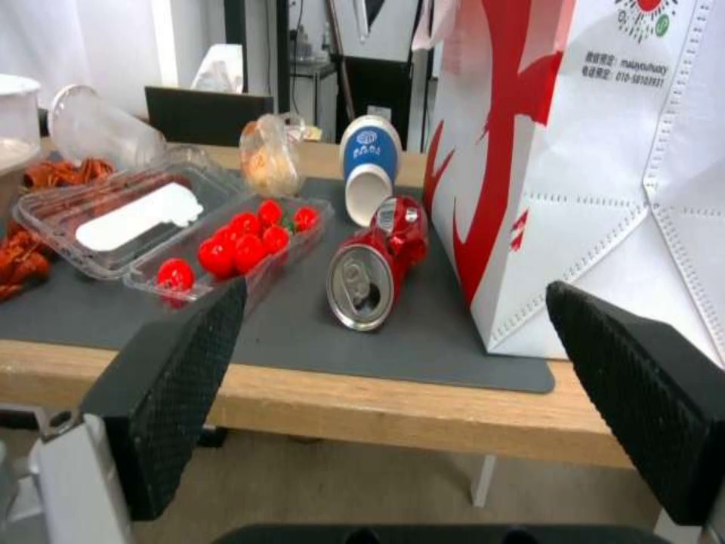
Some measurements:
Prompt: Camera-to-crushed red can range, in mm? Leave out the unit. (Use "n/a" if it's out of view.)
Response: 281

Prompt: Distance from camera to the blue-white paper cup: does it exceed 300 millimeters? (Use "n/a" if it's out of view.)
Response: yes

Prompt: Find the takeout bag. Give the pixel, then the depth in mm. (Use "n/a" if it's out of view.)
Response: [597, 152], 230 millimeters

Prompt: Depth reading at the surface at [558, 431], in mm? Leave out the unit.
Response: 230

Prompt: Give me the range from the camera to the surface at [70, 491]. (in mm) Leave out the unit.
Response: 61

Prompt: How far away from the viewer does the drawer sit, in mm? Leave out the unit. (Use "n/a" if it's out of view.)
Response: n/a

